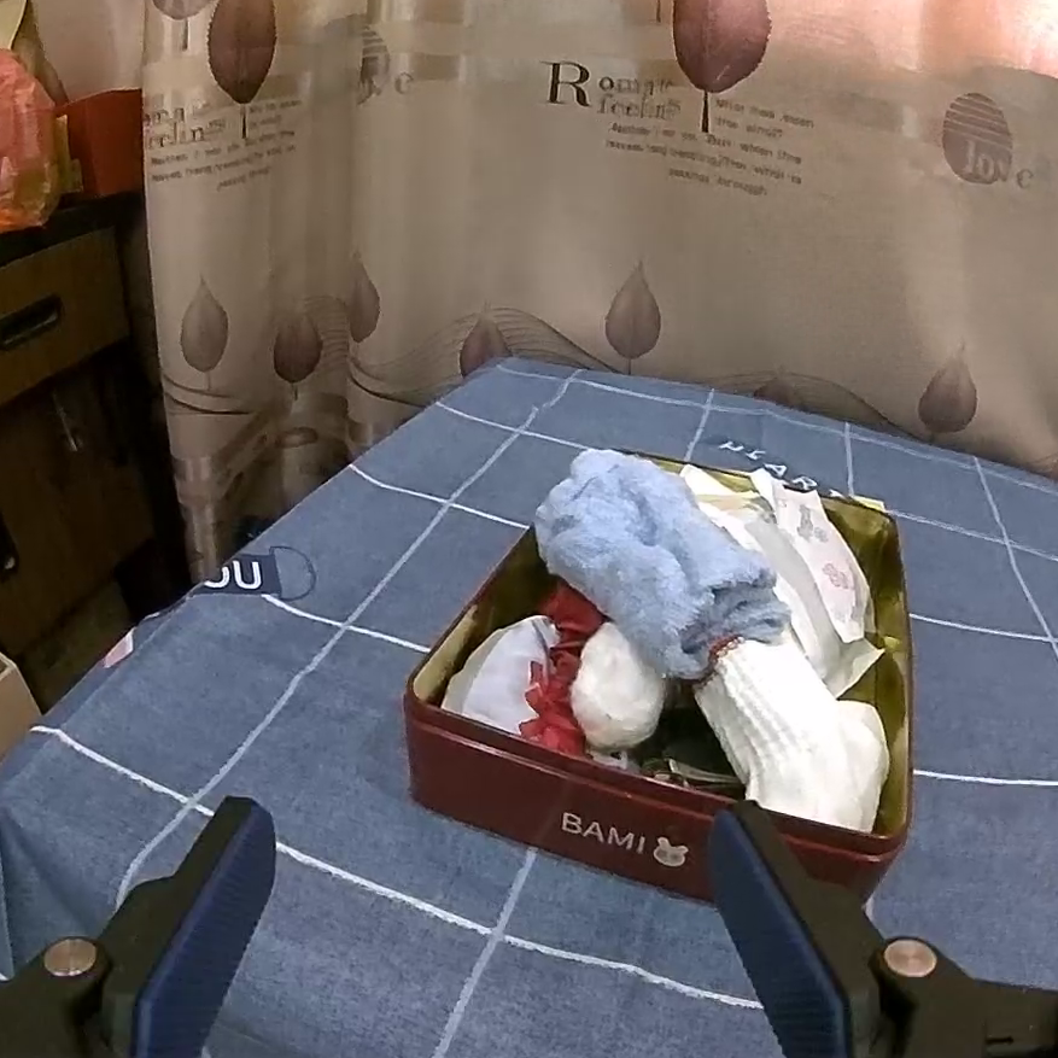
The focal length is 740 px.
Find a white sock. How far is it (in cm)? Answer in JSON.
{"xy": [791, 737], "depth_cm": 22.9}
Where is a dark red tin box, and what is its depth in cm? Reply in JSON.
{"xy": [598, 834], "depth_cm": 23.4}
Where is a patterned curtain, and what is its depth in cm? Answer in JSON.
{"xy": [623, 134], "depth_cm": 52.5}
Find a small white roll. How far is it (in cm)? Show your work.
Location: (617, 689)
Edge pixels: (580, 662), (650, 737)
Apparent size = √((650 − 580)² + (737 − 662)²) = 103 px
Physical size ≈ 3.7 cm
Depth = focal length × physical size / apparent size = 740 × 3.7 / 103 = 26.6 cm
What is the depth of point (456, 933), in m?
0.224
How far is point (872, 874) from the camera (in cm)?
19.9
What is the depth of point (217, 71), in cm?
49.5
